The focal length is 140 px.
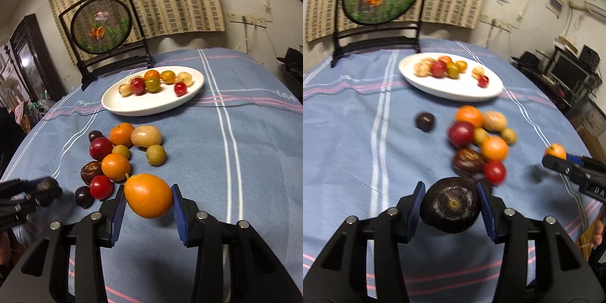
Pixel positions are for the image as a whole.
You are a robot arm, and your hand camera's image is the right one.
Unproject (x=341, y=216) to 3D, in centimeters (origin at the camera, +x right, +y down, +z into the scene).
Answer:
(-12.3, 7.3, 10.8)

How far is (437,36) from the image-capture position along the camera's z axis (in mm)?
890

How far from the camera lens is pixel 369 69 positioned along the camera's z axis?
11.58 inches

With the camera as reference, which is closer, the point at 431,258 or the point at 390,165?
the point at 431,258

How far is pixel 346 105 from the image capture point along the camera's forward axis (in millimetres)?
189

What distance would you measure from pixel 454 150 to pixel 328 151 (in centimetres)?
19.1

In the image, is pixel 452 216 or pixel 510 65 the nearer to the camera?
pixel 452 216

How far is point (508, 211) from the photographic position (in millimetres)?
75

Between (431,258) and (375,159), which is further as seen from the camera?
(375,159)

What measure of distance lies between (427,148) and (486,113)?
115 mm

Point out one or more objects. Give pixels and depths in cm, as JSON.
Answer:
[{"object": "bench", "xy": [333, 151], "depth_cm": 15.0}, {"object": "dark purple fruit", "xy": [450, 204], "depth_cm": 9.8}]

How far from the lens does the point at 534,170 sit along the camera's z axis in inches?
8.30

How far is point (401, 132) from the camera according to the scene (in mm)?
197

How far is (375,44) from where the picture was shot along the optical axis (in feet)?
1.223

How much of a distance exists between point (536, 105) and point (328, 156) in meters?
0.477

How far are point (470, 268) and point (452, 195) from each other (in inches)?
3.39

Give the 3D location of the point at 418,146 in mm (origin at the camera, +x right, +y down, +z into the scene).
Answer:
(-49, -7, 189)

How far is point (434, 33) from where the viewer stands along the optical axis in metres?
0.858
